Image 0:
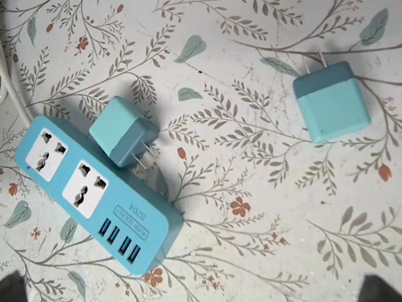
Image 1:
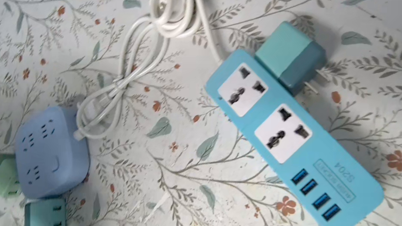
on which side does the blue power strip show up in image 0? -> Left
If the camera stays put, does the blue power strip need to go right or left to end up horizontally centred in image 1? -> Left
